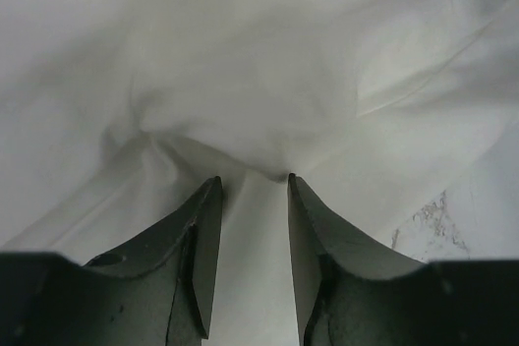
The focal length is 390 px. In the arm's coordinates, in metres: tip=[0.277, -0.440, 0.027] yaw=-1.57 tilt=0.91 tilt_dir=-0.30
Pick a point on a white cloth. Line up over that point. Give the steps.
White cloth: at (337, 43)
Where the gripper would land: (239, 181)
Gap right in the image ≈ 0.044 m
Gap up in the image ≈ 0.060 m
Image right, in the arm's axes = (cos(yaw), sin(yaw)) = (cos(-1.57), sin(-1.57)) = (0.001, -1.000)
Image up, in the arm's axes = (-sin(yaw), cos(yaw)) = (1.000, 0.001)
Move = gap right * image right + gap up * image up = 0.044 * (0.001, -1.000) + 0.060 * (1.000, 0.001) = (0.060, -0.044) m
New position = tip + move = (0.277, -0.440) + (0.060, -0.044) = (0.337, -0.484) m
Length of the move = sqrt(0.060^2 + (-0.044)^2) = 0.074 m
Already lined up (within 0.02 m)? 0.074 >= 0.02, so no
